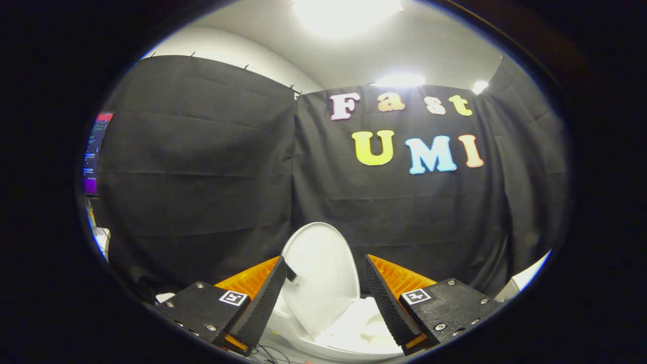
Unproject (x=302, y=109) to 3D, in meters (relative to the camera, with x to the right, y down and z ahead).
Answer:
(-0.243, -0.854, 1.389)

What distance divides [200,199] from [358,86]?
1754mm

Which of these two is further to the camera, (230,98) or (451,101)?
(451,101)

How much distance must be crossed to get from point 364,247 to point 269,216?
27.35 inches

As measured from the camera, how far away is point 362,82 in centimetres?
279.6

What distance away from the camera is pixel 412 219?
3.317 ft

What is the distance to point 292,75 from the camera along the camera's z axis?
218.7 centimetres

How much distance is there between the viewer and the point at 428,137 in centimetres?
107.9

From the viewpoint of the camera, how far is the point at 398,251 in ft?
3.276

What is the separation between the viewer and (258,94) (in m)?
1.055

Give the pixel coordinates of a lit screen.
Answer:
[96, 151]

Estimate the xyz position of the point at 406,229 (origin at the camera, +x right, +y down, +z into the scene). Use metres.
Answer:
(0.530, 0.317, 1.012)

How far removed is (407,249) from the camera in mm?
978

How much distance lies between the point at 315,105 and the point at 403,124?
2.733ft

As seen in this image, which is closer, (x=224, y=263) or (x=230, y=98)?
(x=224, y=263)

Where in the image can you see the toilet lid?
[323,273]

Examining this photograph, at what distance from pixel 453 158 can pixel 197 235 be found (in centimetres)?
172.2

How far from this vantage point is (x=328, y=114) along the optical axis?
4.508ft

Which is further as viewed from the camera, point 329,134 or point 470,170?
point 329,134

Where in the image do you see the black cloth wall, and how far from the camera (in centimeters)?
(202,177), 67.7 centimeters
